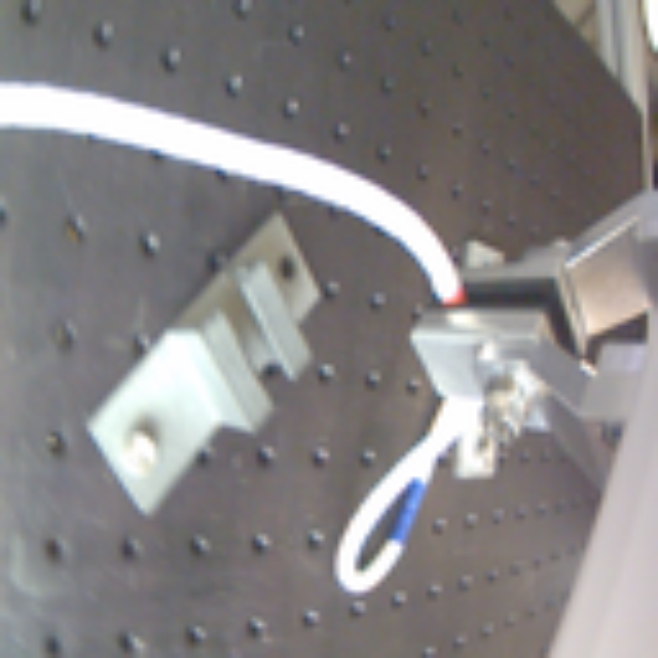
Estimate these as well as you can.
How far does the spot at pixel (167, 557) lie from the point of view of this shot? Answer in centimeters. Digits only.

17.3

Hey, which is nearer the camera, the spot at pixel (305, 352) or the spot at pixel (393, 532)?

spot at pixel (305, 352)

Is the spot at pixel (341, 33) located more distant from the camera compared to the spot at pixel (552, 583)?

No

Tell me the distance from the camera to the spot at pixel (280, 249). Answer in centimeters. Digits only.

19.8

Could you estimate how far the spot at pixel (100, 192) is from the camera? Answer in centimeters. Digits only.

16.1

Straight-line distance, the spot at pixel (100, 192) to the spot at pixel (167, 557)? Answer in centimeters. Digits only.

9.2

